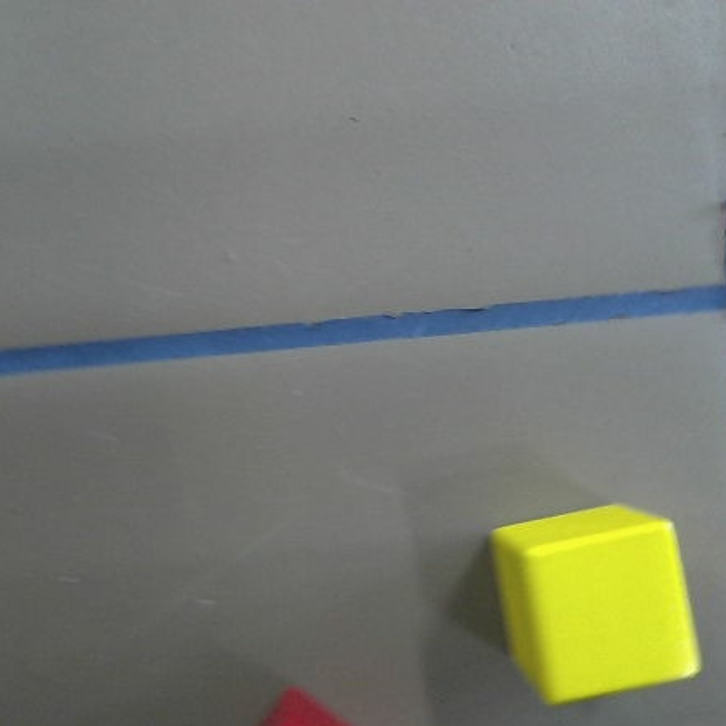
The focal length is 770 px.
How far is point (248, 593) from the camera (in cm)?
28.8
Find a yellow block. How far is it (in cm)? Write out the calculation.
Pixel: (592, 580)
Edges: (577, 511), (613, 692)
Size in pixels = sqrt((613 - 577)^2 + (692 - 511)^2) = 185 px
True size: about 6.3 cm
Distance = focal length * true size / size in pixels = 770 * 6.3 / 185 = 26.2 cm
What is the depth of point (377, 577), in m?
0.289
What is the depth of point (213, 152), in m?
0.292
